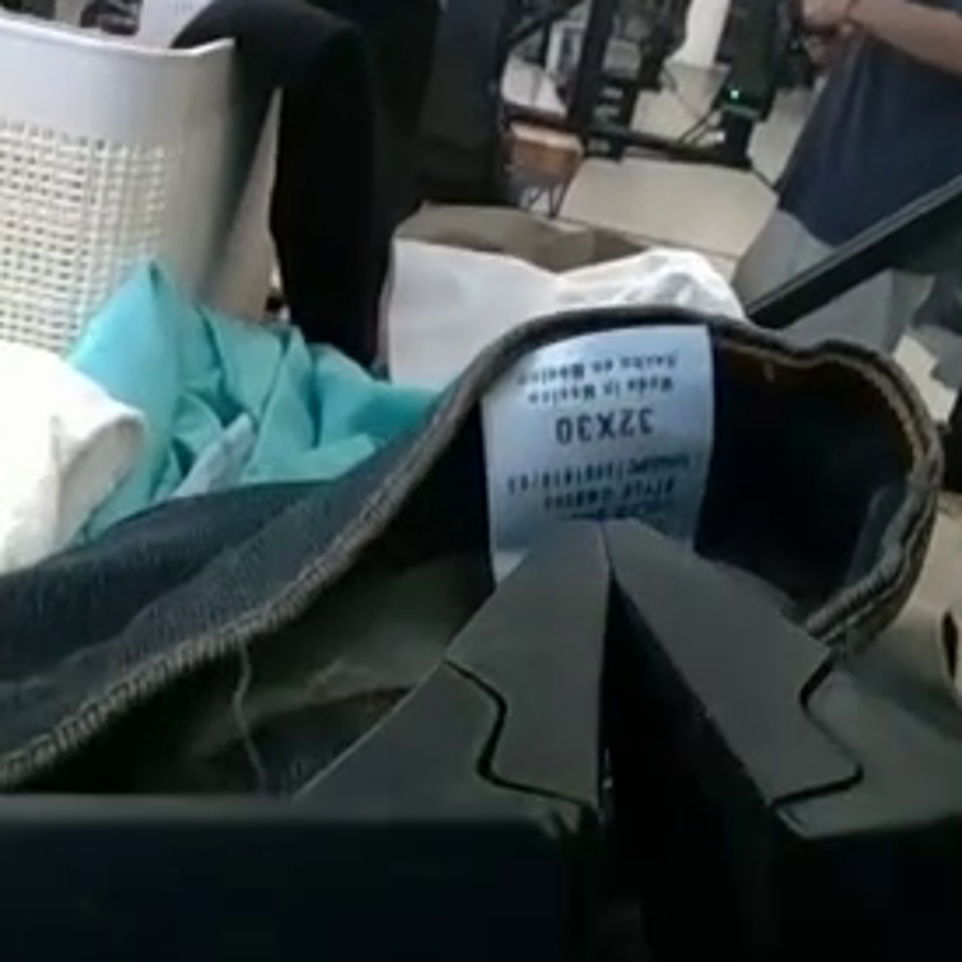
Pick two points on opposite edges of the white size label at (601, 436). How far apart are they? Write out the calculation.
Actual size ≈ 3.2 cm
Edge pixels: (483, 444), (710, 430)
Size in pixels = √((710 - 483)² + (444 - 430)²) = 227 px
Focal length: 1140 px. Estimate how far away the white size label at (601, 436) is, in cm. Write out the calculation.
Depth = focal length · actual size / size in pixels = 1140 · 3.2 / 227 = 16.1 cm
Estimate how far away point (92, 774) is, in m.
0.112
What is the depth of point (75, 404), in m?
0.246
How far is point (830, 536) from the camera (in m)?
0.160
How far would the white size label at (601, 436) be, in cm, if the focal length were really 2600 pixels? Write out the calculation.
Depth = focal length · actual size / size in pixels = 2600 · 3.2 / 227 = 36.7 cm
